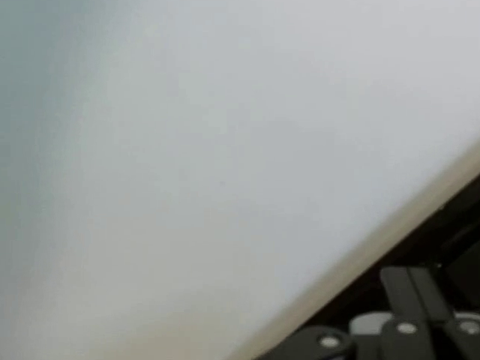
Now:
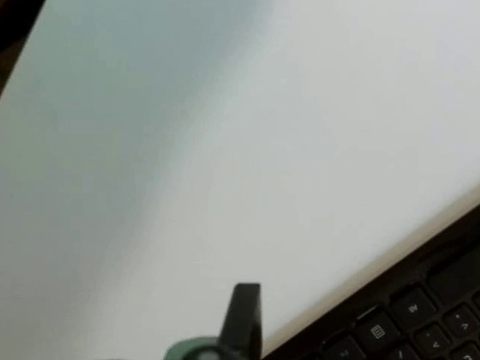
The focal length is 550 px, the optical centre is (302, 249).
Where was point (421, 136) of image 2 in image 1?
[420, 49]
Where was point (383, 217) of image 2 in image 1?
[368, 179]
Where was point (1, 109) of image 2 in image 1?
out of view
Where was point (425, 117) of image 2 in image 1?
[425, 19]
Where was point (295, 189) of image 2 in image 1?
[228, 144]
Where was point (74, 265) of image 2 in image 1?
out of view
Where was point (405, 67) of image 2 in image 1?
out of view
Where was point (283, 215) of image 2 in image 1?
[209, 188]
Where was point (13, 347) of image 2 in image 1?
out of view
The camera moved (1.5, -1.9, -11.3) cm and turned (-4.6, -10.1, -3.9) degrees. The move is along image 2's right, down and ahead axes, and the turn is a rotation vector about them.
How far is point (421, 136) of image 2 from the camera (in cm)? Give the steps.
Same point in image 1: (420, 49)
Lens distortion: small
Corrected for the turn = (420, 49) rotated by (4.6, 10.1, 3.9) degrees = (549, -4)
Shift in y = -4 - 136 = -140 px
Pixels from centre = -4 - 249 = -253 px
Depth = (focal length * move down - pixels from centre * move ahead) / shift = (550 * (-1.9) - (-253) * (-11.3)) / (-140) = (-1045 - 2858.9) / (-140) = -3903.9 / (-140) = 27.9 cm
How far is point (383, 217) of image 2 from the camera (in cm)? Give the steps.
Same point in image 1: (368, 179)
Lens distortion: small
Corrected for the turn = (368, 179) rotated by (4.6, 10.1, 3.9) degrees = (478, 138)
Shift in x = 478 - 383 = 95 px
Pixels from centre = 478 - 302 = 176 px
Depth = (focal length * move right - pixels from centre * move ahead) / shift = (550 * 1.5 - 176 * (-11.3)) / 95 = (825 - (-1988.8)) / 95 = 2813.8 / 95 = 29.6 cm
